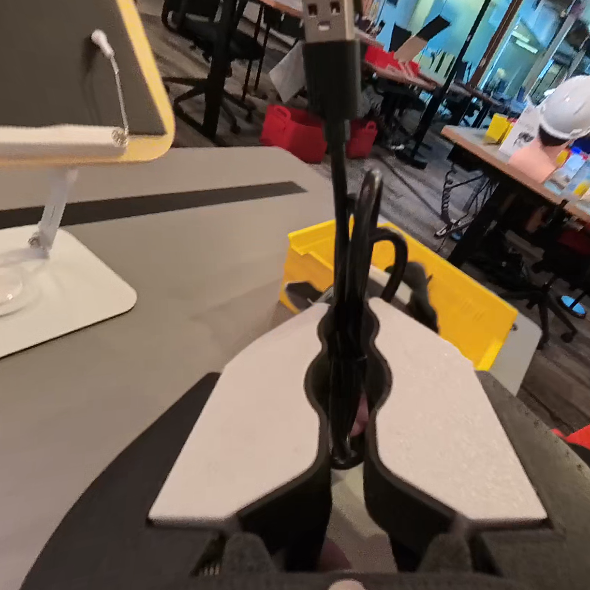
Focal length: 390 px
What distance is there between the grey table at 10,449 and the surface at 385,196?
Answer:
3125 mm
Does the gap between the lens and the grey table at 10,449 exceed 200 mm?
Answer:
yes
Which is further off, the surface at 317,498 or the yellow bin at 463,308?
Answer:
the yellow bin at 463,308
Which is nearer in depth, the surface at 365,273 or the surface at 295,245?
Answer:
the surface at 365,273
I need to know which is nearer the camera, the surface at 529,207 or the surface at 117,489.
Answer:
the surface at 117,489
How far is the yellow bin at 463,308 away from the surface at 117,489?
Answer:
581 mm
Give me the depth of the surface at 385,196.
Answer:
3151 mm
